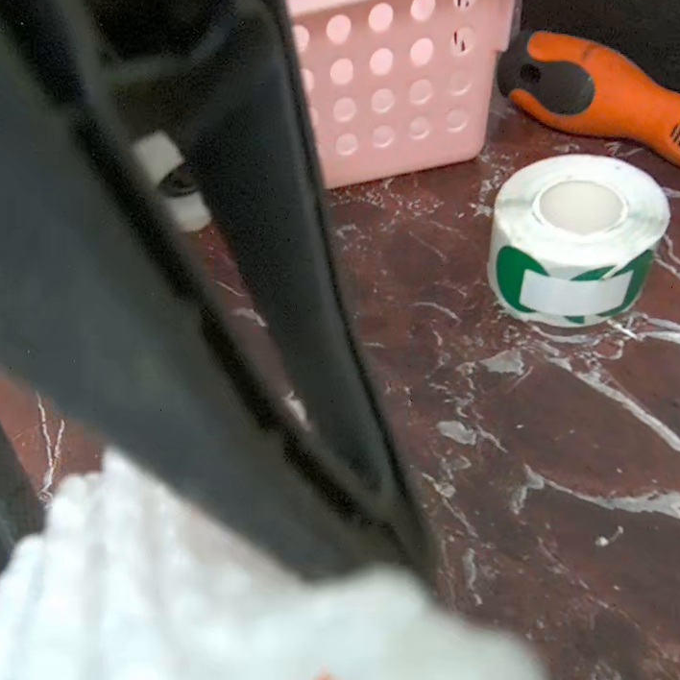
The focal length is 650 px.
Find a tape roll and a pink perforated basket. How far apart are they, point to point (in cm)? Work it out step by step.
Tape roll: pixel (581, 211), depth ≈ 22.3 cm
Pink perforated basket: pixel (401, 32), depth ≈ 23.0 cm
Offset across the image ≈ 8.6 cm
Depth offset = 23.0 - 22.3 = 0.7 cm
Distance = √(offset across the image² + depth offset²) = √(8.6² + 0.7²) = 8.6 cm
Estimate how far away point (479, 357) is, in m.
0.226
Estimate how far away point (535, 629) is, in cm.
17.5
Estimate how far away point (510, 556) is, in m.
0.187
